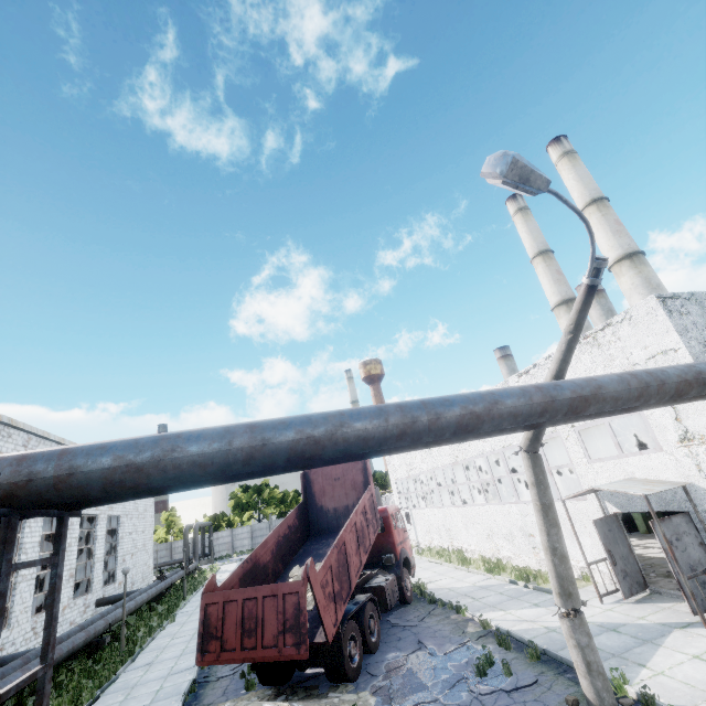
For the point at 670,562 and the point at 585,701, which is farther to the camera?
the point at 670,562

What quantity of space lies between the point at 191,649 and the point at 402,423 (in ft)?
54.6

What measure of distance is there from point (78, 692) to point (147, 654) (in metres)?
4.38

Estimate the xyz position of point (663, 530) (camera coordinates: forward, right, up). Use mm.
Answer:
(8930, 7855, -4479)

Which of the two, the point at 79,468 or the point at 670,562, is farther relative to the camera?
the point at 670,562

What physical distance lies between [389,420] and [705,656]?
9.11 m

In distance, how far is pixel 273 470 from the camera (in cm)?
493

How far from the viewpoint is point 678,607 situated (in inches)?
376

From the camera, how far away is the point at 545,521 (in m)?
7.17

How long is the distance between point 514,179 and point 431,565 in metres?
21.7

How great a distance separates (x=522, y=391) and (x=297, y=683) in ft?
33.9

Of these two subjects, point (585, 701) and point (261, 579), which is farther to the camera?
point (261, 579)

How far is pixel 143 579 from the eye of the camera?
35188 mm

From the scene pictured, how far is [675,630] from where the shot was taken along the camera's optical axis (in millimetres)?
8461

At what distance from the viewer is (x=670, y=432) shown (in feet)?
32.6

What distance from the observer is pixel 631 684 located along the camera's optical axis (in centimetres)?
689

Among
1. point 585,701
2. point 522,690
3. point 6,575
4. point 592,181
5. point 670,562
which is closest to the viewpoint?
point 6,575

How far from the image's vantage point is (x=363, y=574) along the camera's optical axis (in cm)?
1338

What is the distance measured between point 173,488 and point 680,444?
12.5 metres

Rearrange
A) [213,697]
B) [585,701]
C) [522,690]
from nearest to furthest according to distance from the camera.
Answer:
1. [585,701]
2. [522,690]
3. [213,697]

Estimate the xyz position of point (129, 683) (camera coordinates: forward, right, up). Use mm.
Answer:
(12156, -7693, -11377)

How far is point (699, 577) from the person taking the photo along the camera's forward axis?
9.05m

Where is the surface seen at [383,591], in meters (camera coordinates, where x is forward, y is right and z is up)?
(11.88, 1.02, -8.04)
